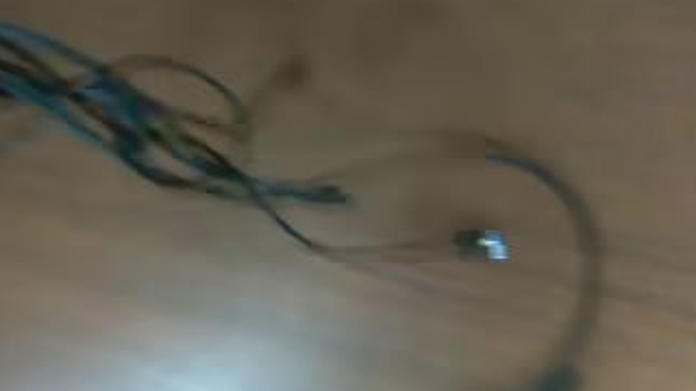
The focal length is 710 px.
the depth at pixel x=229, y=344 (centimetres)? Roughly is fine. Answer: 47
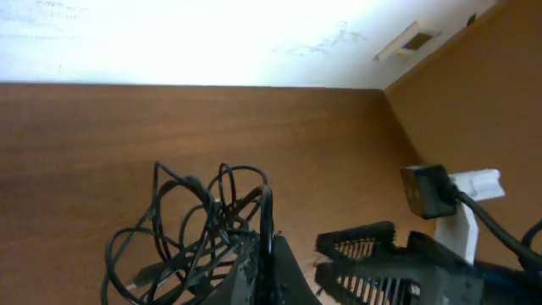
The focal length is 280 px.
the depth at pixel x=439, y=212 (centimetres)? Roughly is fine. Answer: 21
